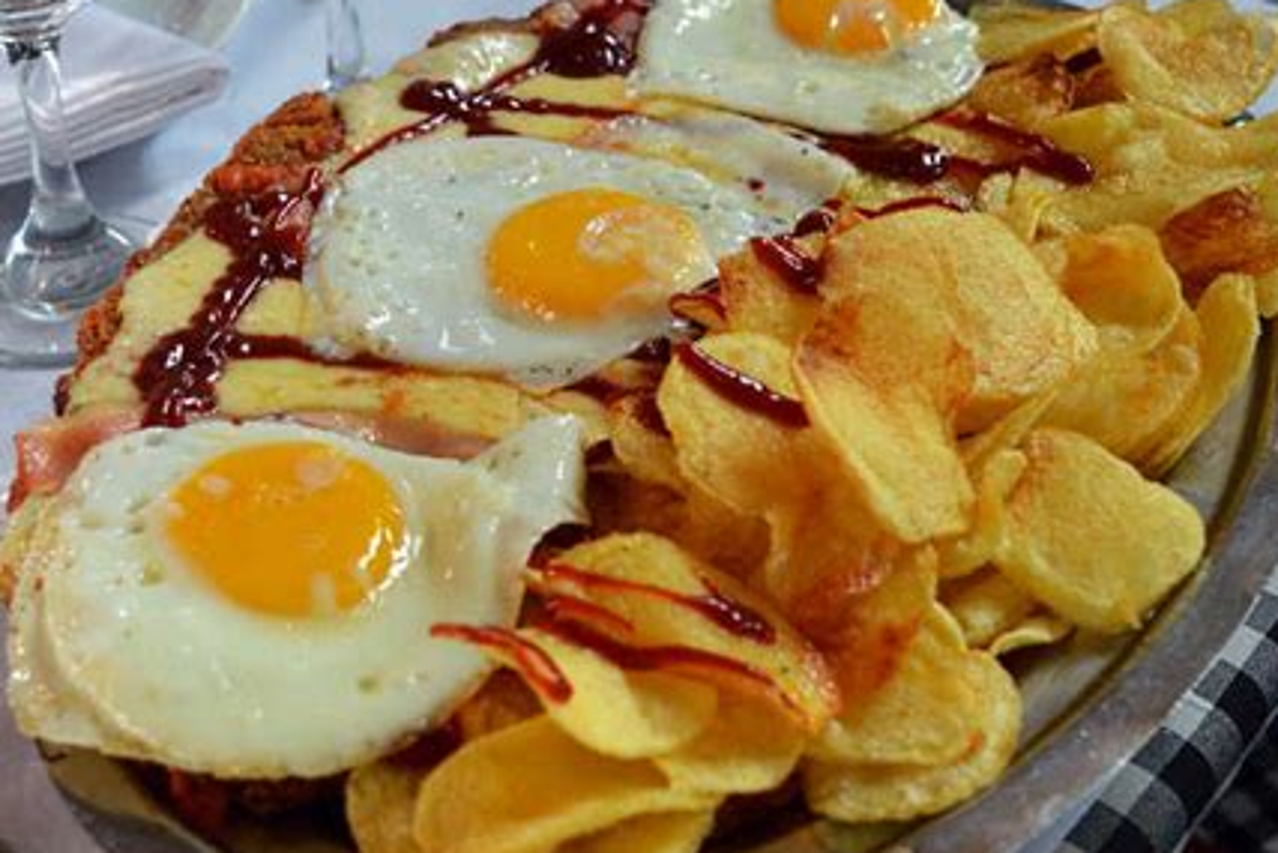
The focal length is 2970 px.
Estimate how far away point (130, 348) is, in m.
0.705
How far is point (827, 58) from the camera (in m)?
0.833
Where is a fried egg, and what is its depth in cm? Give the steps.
Pixel: (273, 591)
Edges: (16, 656), (579, 519)
Apparent span = √((579 - 16)² + (656 - 519)²) = 579 px
True span ≈ 12.0 cm
Depth = focal length · true span / apparent span = 2970 · 12.0 / 579 = 61.6 cm
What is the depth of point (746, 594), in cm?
61.7
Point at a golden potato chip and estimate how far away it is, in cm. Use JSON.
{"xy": [519, 812], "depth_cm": 56.4}
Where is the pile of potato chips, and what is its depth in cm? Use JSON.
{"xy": [878, 483], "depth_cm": 61.1}
